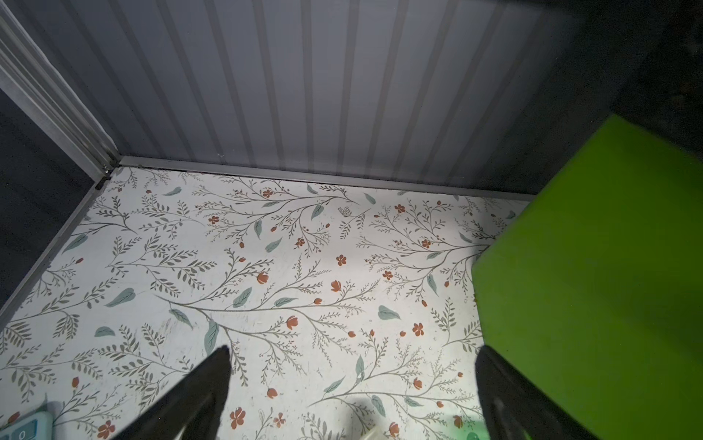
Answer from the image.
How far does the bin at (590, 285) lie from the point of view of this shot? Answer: The depth is 20.2 centimeters.
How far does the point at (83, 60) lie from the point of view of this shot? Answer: The depth is 34.2 centimeters.
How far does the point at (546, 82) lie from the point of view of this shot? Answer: The depth is 35.4 centimeters.
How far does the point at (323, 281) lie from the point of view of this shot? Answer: The depth is 36.1 centimeters.
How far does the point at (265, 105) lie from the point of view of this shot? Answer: The depth is 39.1 centimeters.
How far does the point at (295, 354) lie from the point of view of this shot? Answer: The depth is 30.7 centimeters.
